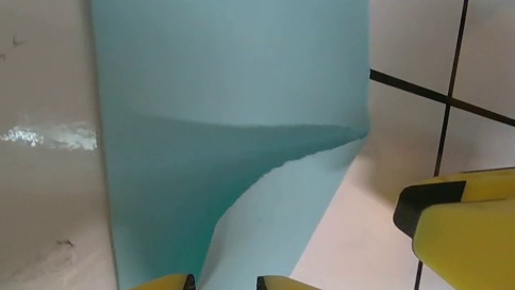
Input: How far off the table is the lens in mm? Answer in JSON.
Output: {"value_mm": 108}
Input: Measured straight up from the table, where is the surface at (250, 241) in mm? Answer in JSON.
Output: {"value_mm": 0}
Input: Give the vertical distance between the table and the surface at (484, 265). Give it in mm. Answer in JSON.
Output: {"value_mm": 59}
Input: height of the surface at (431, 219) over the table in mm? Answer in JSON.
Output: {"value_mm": 43}
